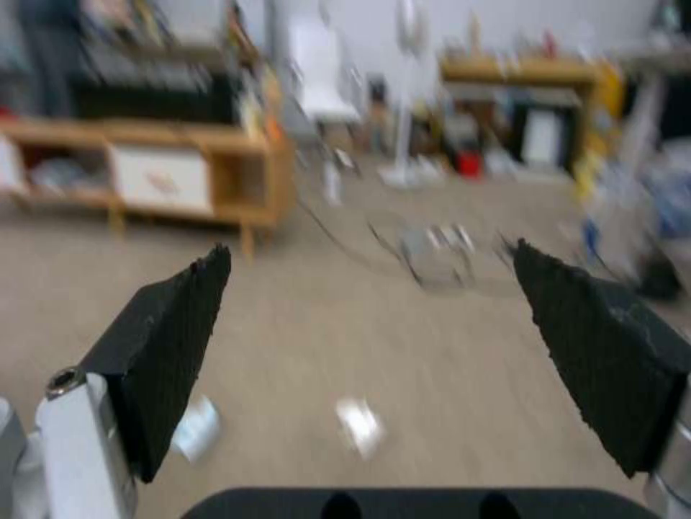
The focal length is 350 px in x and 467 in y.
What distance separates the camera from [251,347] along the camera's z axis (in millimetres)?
1057

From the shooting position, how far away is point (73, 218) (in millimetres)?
1891

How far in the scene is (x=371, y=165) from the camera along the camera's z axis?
10.604ft

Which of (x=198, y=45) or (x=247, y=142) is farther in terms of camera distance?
(x=198, y=45)

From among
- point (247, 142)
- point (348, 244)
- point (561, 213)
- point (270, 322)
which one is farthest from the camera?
point (561, 213)

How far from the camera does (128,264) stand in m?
1.47

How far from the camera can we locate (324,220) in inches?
78.98

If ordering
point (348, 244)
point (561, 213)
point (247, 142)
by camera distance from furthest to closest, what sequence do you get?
point (561, 213)
point (348, 244)
point (247, 142)

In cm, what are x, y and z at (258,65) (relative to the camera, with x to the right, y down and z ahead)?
(-95.7, -157.9, 382.6)

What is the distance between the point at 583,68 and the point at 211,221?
9.918 feet

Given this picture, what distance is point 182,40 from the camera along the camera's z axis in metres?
2.54

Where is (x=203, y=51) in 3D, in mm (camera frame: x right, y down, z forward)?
(-1101, -1189, 2687)

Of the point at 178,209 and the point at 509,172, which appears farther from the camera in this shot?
the point at 509,172

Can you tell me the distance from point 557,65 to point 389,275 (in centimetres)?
247.4

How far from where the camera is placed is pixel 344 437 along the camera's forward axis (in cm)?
80.6

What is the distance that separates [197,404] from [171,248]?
3.043 ft

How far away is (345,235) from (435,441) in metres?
1.12

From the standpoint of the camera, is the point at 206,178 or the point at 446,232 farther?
the point at 446,232

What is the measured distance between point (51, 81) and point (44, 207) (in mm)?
592

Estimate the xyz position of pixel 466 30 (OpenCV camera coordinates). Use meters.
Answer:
(1.233, -1.734, 3.556)

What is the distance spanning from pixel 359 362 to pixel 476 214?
148.6 centimetres

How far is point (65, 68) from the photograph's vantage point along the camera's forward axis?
2112mm

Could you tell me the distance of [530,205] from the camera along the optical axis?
7.878ft
